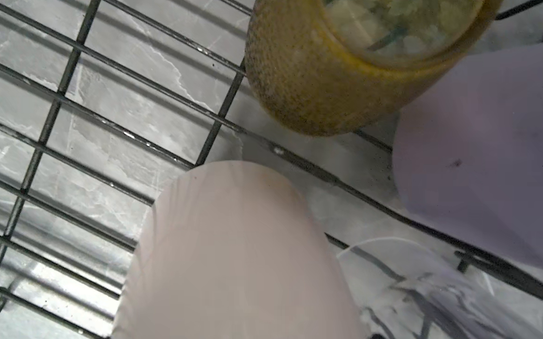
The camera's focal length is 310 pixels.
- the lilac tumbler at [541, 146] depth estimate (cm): 9.8
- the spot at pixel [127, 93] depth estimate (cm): 17.1
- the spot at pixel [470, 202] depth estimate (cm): 12.1
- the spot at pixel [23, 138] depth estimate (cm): 16.4
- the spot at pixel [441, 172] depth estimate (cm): 13.1
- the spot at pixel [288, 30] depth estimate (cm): 9.0
